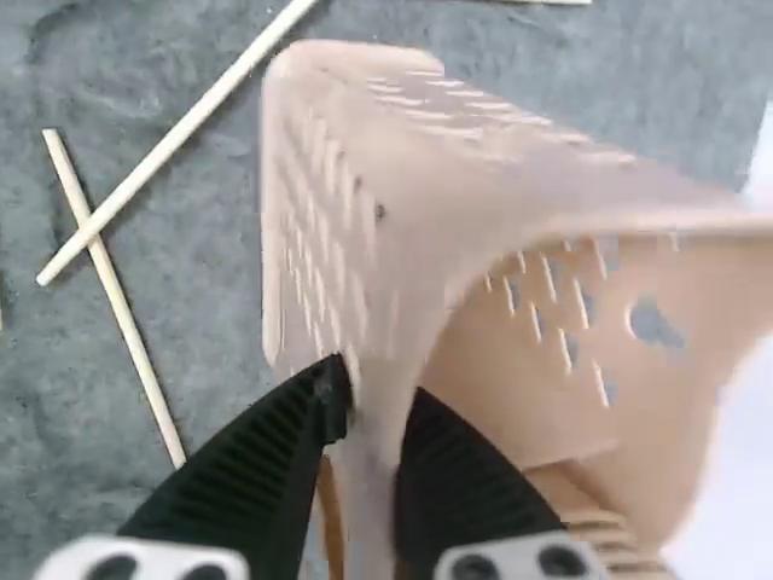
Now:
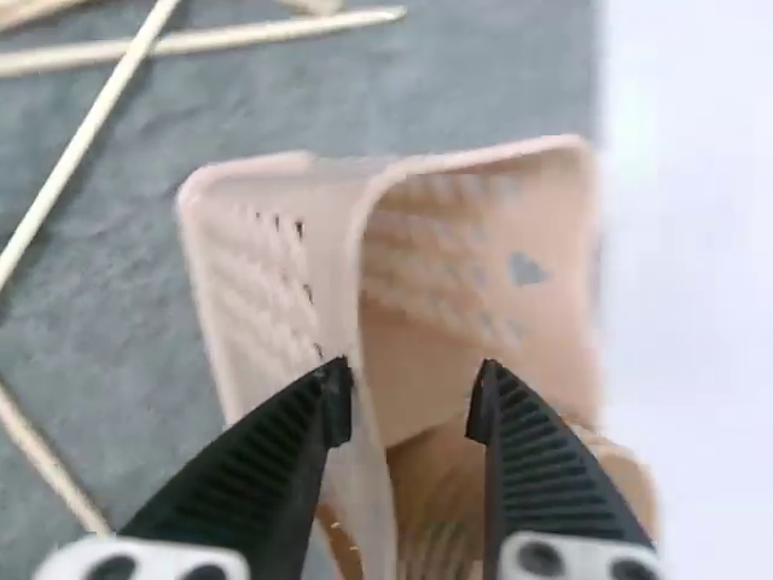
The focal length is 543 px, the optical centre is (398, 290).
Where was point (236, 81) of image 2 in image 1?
[412, 30]
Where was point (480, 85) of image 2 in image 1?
[645, 92]
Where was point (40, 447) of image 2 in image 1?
[135, 343]
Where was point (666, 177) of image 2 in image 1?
out of view
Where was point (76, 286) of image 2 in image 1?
[209, 198]
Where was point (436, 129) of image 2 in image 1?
[588, 128]
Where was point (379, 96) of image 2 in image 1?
[544, 79]
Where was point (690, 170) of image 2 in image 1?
out of view
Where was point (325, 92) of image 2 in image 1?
[493, 62]
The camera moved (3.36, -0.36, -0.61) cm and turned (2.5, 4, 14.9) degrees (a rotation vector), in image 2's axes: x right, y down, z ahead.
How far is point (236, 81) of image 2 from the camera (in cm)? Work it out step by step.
In image 1: (412, 30)
Lens distortion: small
Without the rotation = (412, 30) rotated by (-2.5, -4, -14.9) degrees = (311, 67)
Parallax in x = 311 - 236 = 75 px
Pixels from centre = 311 - 398 = -87 px
Depth = (focal length × move right - pixels from centre × move ahead) / parallax = (543 × 3.36 - (-87) × (-0.61)) / 75 = (1824.48 - 53.07) / 75 = 1771.41 / 75 = 23.6 cm
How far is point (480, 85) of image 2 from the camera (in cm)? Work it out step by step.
In image 1: (645, 92)
Lens distortion: small
Without the rotation = (645, 92) rotated by (-2.5, -4, -14.9) degrees = (544, 73)
Parallax in x = 544 - 480 = 64 px
Pixels from centre = 544 - 398 = 146 px
Depth = (focal length × move right - pixels from centre × move ahead) / parallax = (543 × 3.36 - 146 × (-0.61)) / 64 = (1824.48 - (-89.06)) / 64 = 1913.54 / 64 = 29.9 cm
